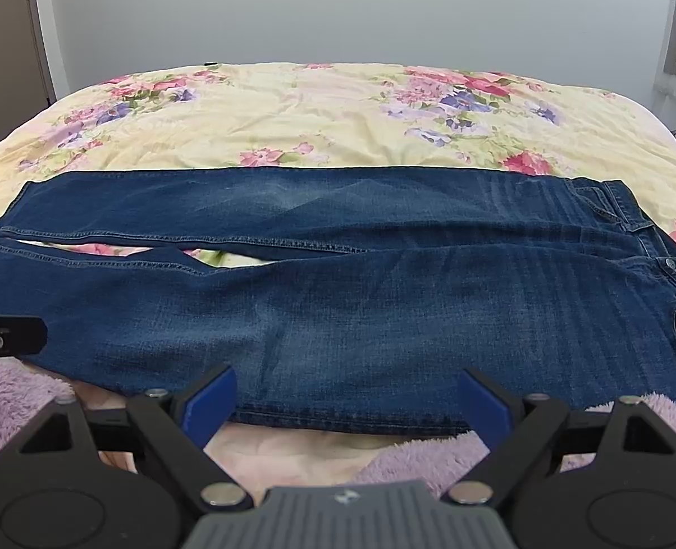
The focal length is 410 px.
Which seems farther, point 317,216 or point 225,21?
point 225,21

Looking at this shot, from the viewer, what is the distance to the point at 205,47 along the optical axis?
208.0 centimetres

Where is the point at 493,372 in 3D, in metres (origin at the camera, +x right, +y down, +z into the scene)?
(0.128, 0.081, 0.326)

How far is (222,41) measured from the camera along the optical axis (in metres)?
2.034

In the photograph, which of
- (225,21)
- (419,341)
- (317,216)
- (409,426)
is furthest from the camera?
(225,21)

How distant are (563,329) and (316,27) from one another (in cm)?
205.9

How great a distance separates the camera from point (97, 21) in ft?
6.745

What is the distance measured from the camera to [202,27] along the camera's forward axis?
2.001 m

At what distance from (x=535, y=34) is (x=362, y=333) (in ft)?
6.585

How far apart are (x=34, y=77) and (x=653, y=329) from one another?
329.6 centimetres

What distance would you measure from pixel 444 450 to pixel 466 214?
0.311 meters

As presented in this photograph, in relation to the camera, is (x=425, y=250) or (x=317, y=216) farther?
(x=317, y=216)

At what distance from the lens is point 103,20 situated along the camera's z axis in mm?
2049

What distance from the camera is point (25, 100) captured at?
208.4cm

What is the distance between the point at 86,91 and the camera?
995mm

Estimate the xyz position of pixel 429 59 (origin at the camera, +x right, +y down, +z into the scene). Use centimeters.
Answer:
(44.9, -107.3, 188.3)

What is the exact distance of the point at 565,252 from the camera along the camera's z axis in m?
0.391

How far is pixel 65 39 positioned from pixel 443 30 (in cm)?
251.0

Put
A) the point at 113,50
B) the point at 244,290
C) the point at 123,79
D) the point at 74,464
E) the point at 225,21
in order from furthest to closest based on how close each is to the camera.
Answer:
1. the point at 113,50
2. the point at 225,21
3. the point at 123,79
4. the point at 244,290
5. the point at 74,464

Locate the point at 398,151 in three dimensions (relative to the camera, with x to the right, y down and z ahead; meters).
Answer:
(0.091, -0.183, 0.612)

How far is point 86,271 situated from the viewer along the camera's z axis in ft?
1.363

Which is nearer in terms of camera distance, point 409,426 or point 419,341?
point 409,426

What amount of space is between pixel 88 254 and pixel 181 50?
2.198 meters
